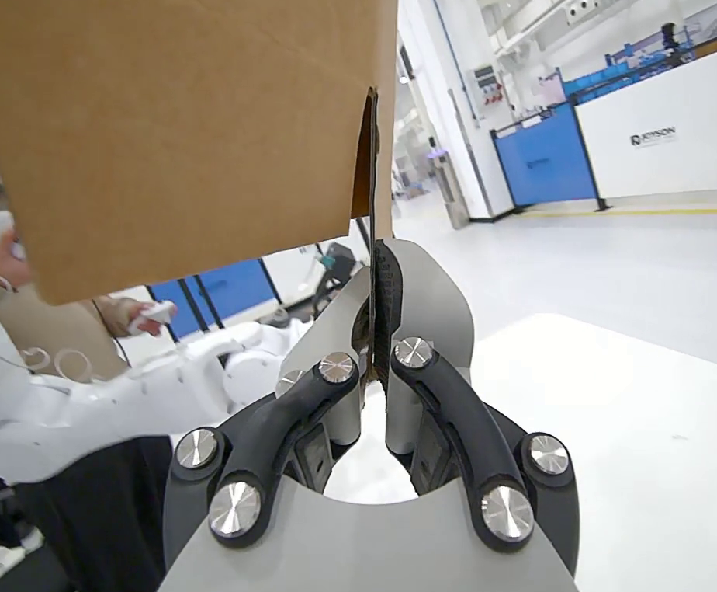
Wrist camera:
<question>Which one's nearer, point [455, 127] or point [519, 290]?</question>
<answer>point [519, 290]</answer>
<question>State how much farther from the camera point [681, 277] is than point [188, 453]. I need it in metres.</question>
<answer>1.70</answer>
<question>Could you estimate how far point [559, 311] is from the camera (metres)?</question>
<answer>2.03</answer>
